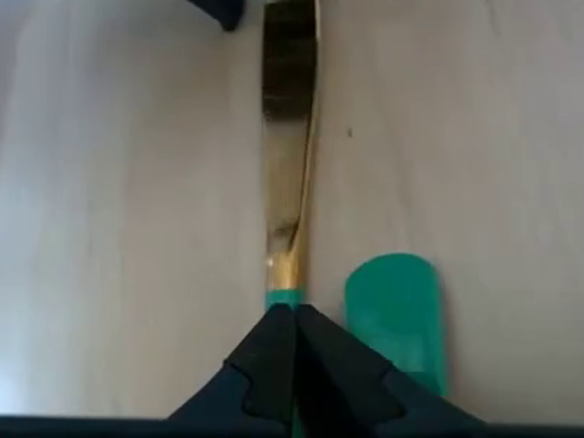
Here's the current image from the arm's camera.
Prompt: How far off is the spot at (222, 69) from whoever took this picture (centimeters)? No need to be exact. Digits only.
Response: 15

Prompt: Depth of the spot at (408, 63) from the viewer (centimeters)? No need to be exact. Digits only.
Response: 12

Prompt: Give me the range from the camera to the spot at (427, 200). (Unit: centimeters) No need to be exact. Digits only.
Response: 11

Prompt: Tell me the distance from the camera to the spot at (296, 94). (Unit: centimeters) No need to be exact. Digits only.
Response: 13

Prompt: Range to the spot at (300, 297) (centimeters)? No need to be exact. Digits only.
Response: 11

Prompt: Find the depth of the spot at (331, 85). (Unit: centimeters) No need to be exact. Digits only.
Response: 13

